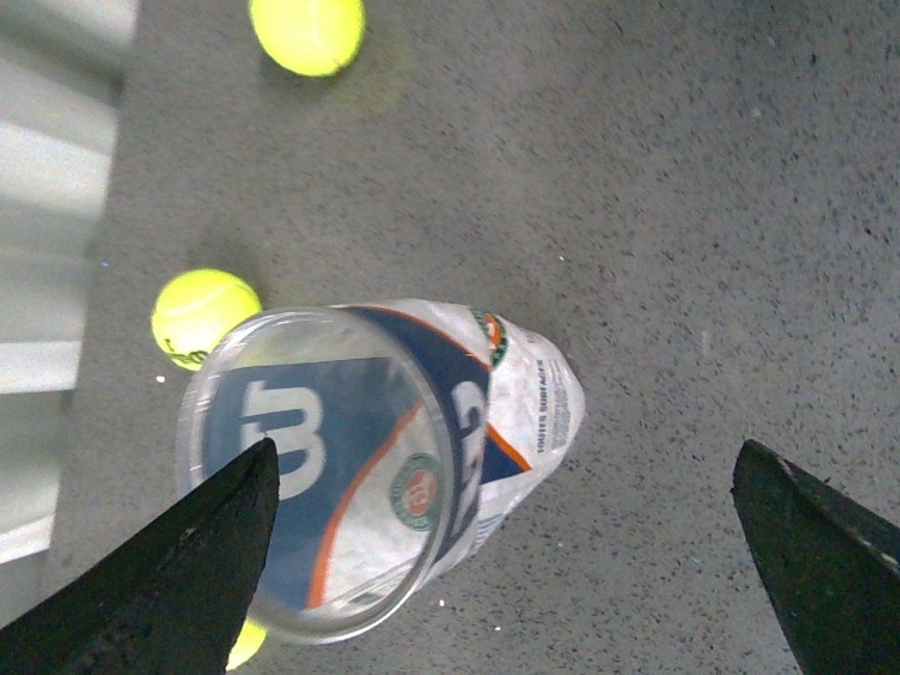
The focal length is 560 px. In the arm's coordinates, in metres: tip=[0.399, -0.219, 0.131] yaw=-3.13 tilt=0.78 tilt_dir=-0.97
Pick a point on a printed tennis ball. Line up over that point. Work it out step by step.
Printed tennis ball: pixel (201, 303)
Going straight down, the gripper lands at: (659, 426)
Gap right in the image ≈ -0.259 m
Gap up in the image ≈ 0.069 m
Image right, in the arm's axes = (cos(yaw), sin(yaw)) = (cos(-3.13), sin(-3.13)) = (-1.000, -0.012)
Image up, in the arm's axes = (-sin(yaw), cos(yaw)) = (0.012, -1.000)
Move = gap right · image right + gap up · image up = -0.259 · (-1.000, -0.012) + 0.069 · (0.012, -1.000) = (0.260, -0.066) m
Goal = tip + move = (0.399, -0.219) + (0.260, -0.066) = (0.659, -0.285) m
Length of the move = √(0.260² + (-0.066)²) = 0.268 m
Lined up already (within 0.02 m)? 0.268 ≥ 0.02, so no
